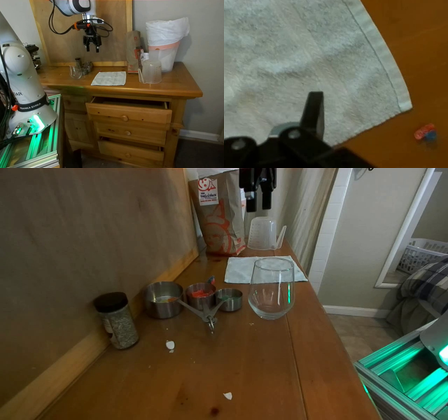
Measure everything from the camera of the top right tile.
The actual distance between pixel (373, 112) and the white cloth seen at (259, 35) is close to 15 centimetres.
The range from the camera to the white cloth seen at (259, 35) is 33 centimetres.
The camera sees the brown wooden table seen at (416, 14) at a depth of 33 centimetres.
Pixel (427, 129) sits 36 centimetres from the camera.
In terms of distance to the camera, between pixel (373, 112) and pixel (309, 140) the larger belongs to pixel (373, 112).
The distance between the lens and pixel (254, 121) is 37 centimetres.
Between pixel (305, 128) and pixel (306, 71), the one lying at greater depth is pixel (306, 71).
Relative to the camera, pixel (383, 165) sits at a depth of 38 centimetres.
